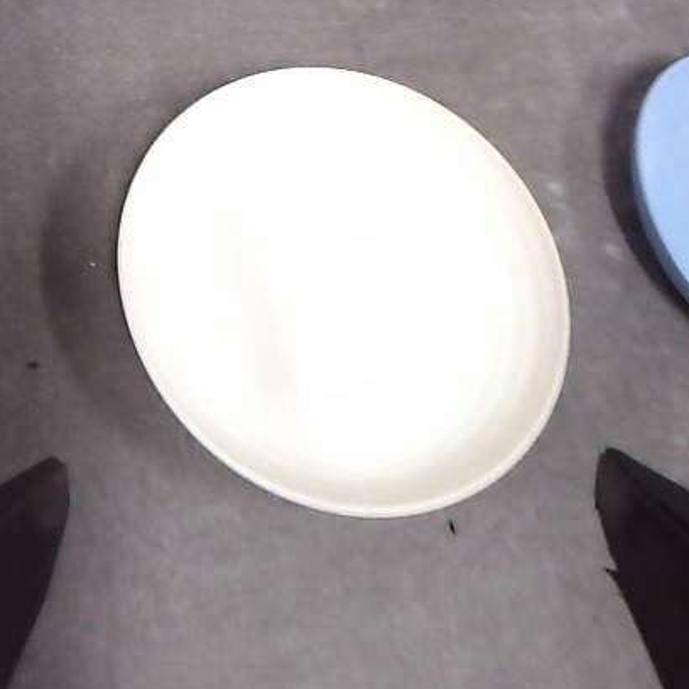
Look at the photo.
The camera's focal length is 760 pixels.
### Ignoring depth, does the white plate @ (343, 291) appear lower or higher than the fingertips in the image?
higher

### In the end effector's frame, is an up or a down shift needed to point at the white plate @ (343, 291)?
down

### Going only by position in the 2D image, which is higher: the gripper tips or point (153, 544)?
the gripper tips

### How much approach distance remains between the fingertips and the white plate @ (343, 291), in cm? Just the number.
21.7

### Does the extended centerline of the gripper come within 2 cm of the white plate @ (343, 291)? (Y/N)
N

